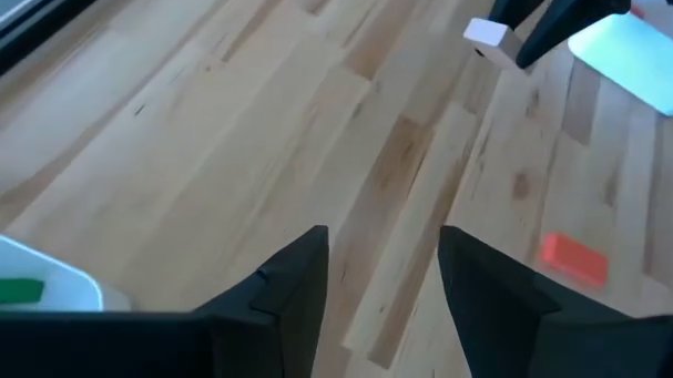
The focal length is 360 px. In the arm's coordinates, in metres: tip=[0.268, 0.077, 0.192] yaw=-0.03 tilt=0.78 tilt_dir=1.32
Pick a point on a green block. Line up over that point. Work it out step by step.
Green block: pixel (20, 293)
Where the gripper would land: (316, 303)
Offset right in the picture: about -0.204 m
Offset up in the picture: about 0.000 m
Picture right, in the arm's axes = (cos(yaw), sin(yaw)) = (cos(-0.03), sin(-0.03)) = (1.000, -0.030)
Picture up, in the arm's axes = (-sin(yaw), cos(yaw)) = (0.030, 1.000)
Move = offset right * picture right + offset up * picture up = -0.204 * (1.000, -0.030) + 0.000 * (0.030, 1.000) = (-0.204, 0.006) m
Goal = tip + move = (0.268, 0.077) + (-0.204, 0.006) = (0.064, 0.083) m
Distance to move = sqrt((-0.204)^2 + 0.006^2) = 0.204 m
Lined up to begin with (within 0.02 m)? 0.204 >= 0.02, so no
